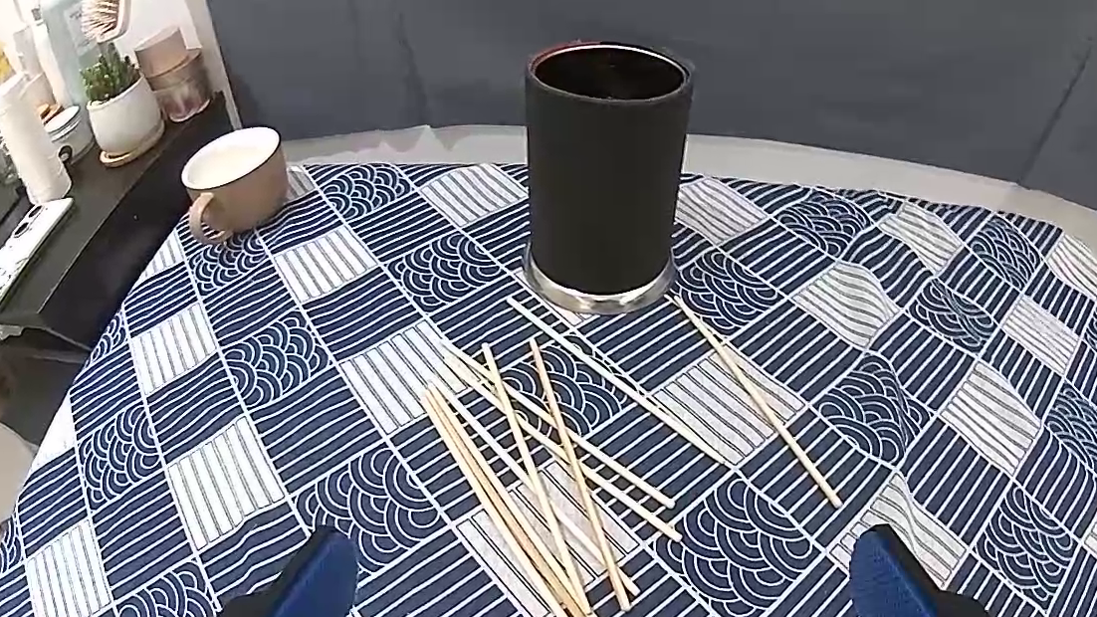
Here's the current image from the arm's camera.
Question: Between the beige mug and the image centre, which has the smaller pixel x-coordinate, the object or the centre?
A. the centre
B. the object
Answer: B

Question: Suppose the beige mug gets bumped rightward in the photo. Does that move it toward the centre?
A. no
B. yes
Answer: B

